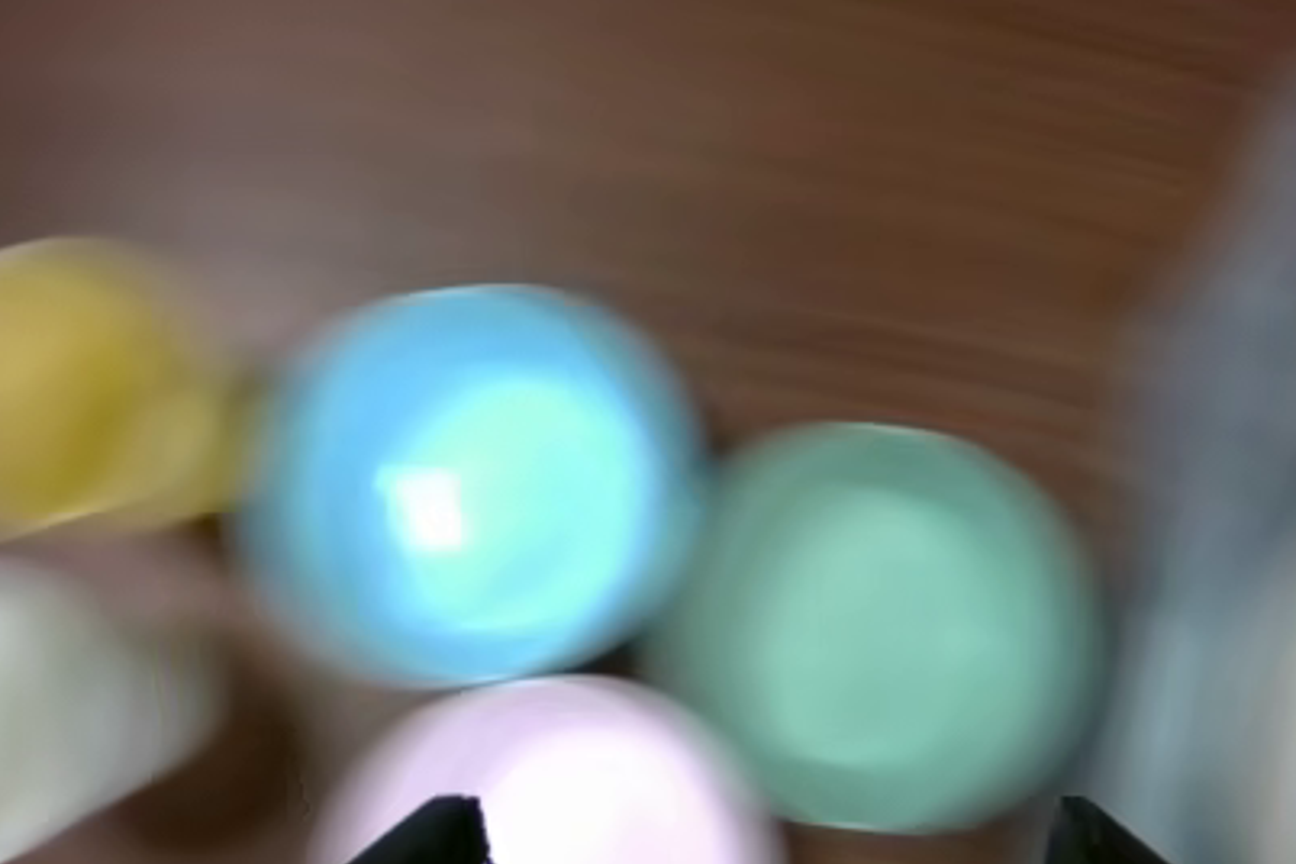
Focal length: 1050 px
Prompt: Which is the more faraway one, the blue bowl near [472, 494] or the yellow cup near [37, 411]?
A) the yellow cup
B) the blue bowl
Response: B

Prompt: how wide would u say the blue bowl near [472, 494] is
A) 27.0 cm
B) 14.4 cm
C) 94.0 cm
D) 50.4 cm
Response: B

